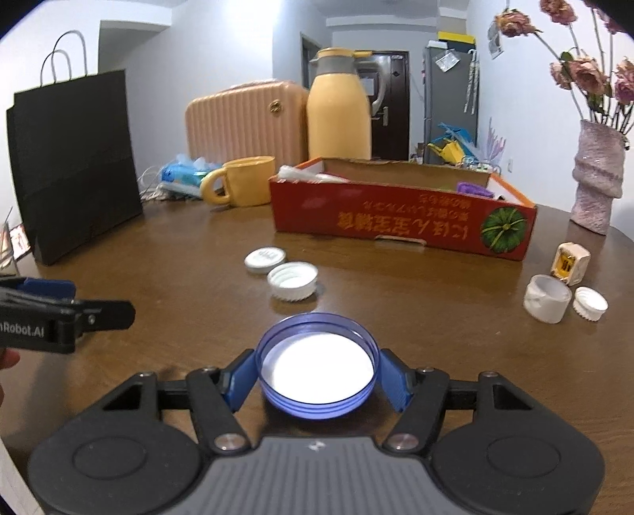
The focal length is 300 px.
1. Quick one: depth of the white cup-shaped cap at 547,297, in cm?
19.5
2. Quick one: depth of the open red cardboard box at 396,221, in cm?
32.5
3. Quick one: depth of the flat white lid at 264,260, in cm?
29.3
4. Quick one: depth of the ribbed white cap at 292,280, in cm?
24.8
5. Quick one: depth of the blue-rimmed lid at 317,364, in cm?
14.9
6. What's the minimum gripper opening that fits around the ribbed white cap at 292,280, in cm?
4.1
